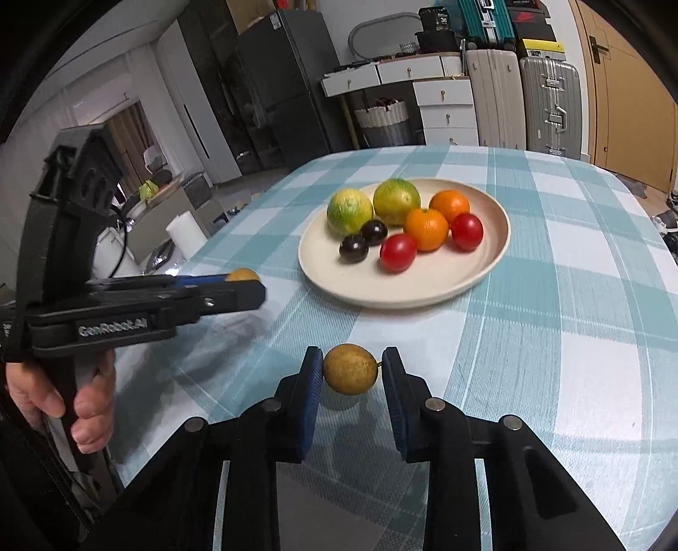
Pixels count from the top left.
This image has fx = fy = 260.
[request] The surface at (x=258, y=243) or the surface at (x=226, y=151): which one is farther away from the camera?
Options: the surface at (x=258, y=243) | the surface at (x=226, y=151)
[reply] the surface at (x=226, y=151)
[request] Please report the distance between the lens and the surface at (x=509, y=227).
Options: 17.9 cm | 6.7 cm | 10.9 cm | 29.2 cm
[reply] 17.9 cm
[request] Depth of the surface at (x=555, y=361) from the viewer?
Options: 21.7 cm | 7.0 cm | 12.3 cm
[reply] 12.3 cm
